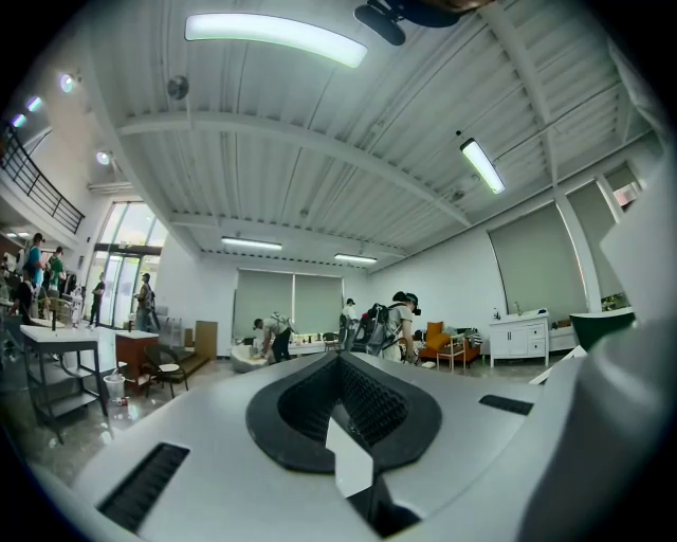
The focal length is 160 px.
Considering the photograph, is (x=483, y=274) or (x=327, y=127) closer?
(x=327, y=127)

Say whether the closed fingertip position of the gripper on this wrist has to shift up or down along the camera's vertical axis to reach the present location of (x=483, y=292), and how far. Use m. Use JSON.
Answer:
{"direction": "down", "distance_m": 0.399}

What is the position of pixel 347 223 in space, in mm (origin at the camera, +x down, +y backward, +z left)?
(-977, -3180, -174)

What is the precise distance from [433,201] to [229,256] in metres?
5.054

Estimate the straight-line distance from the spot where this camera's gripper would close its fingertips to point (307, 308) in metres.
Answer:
5.139

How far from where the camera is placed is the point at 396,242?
4.065 meters

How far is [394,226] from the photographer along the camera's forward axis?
3.279 metres

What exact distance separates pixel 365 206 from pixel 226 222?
8.530 feet

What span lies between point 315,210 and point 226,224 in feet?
5.669

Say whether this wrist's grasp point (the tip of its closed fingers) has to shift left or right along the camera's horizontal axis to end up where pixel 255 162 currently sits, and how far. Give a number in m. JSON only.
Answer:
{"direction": "left", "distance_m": 1.062}

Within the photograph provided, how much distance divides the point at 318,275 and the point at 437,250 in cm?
370.1

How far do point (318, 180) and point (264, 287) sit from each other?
355.6 centimetres

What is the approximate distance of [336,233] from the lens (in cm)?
354.8

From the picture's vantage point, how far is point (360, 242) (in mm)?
3898

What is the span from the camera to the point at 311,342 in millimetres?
4843

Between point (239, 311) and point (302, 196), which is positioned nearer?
point (302, 196)

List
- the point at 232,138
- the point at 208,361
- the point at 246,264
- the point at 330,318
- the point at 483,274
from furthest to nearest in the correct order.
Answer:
1. the point at 330,318
2. the point at 246,264
3. the point at 208,361
4. the point at 483,274
5. the point at 232,138

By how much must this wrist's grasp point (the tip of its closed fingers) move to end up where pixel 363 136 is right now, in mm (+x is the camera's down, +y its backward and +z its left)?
(-1543, -1320, -259)

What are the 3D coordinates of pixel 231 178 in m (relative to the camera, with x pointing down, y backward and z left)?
(-1.317, -1.810, 1.520)

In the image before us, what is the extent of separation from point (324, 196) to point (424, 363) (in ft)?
12.353

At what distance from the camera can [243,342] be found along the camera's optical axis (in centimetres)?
387.8

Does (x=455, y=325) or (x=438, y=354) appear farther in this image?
(x=455, y=325)

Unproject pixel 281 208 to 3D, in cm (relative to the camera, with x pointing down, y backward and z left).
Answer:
(-110.4, -257.3, 98.9)

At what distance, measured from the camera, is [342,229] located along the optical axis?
11.130ft

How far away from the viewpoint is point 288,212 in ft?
8.835

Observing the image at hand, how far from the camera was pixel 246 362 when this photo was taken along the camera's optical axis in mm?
2763

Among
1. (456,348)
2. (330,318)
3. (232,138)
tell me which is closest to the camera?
(232,138)
